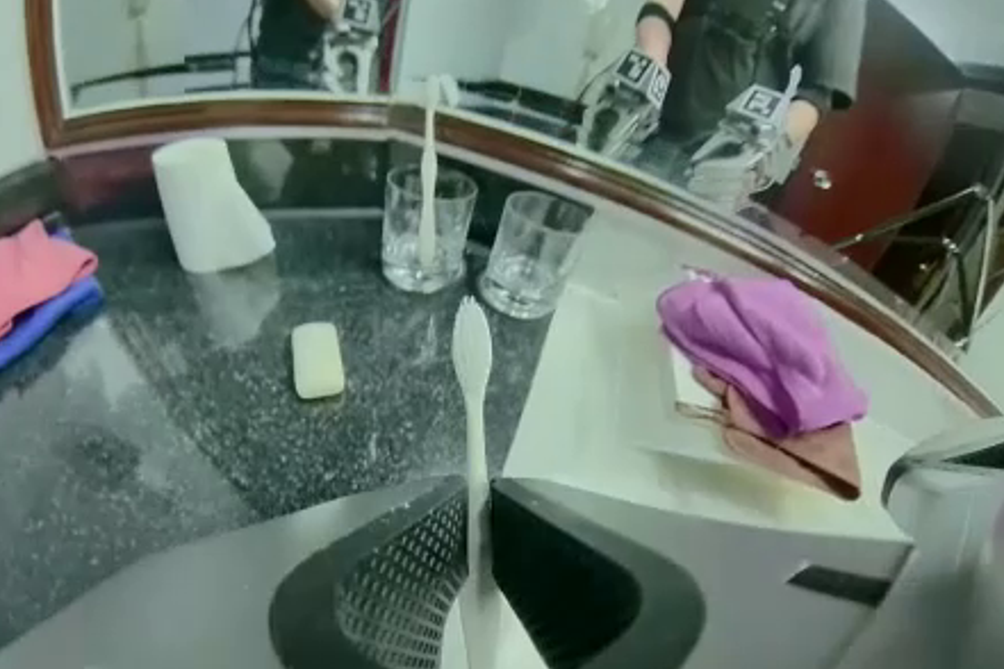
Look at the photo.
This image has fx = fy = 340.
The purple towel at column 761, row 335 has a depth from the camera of twenty centimetres.
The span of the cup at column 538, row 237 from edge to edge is seven centimetres.
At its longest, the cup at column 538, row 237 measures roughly eleven centimetres.
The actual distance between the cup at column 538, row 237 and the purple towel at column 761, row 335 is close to eighteen centimetres.
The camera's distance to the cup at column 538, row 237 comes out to twenty-seven centimetres.
